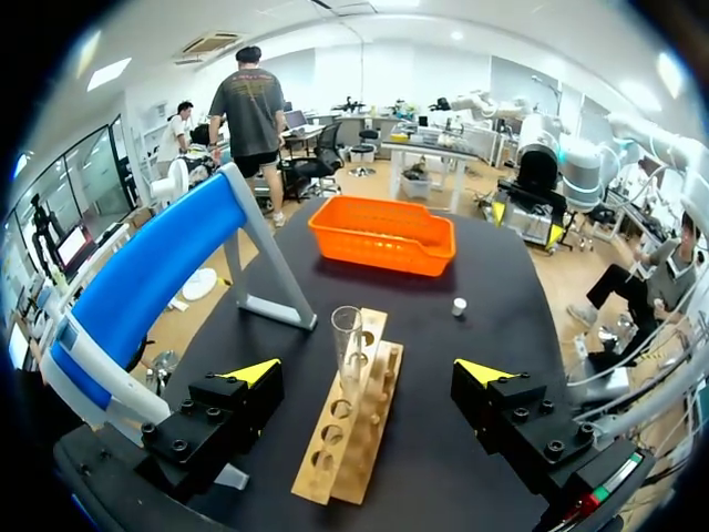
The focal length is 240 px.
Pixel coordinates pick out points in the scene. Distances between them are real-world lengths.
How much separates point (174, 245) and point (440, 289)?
435mm

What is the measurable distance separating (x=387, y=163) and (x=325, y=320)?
3.589 m

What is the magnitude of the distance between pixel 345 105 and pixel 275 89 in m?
2.934

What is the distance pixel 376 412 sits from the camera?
0.885ft

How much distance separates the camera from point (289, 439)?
0.249 meters

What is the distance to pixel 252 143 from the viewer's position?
130.1cm

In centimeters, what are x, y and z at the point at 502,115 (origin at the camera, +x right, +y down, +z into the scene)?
(93.1, -109.9, 111.1)

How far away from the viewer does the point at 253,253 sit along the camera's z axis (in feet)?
5.823

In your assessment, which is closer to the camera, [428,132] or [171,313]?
[171,313]

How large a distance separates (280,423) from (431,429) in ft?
0.676

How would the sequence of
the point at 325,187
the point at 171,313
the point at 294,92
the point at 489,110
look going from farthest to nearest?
the point at 294,92
the point at 325,187
the point at 171,313
the point at 489,110

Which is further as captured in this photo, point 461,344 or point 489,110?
point 489,110

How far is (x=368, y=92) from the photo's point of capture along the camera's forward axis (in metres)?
3.763

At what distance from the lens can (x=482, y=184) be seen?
3003mm

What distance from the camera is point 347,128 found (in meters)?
3.348

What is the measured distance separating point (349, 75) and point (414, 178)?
11.692 ft

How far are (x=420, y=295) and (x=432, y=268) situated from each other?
61 mm

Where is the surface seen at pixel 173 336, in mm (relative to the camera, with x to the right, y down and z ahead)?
(-1344, 413, 1203)

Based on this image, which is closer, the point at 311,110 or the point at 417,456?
the point at 417,456

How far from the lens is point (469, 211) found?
2.329 m

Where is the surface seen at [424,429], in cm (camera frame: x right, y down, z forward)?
(8.0, 20.5, 26.2)

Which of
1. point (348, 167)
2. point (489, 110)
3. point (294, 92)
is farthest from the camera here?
point (294, 92)

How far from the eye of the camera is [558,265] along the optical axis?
65.95 inches
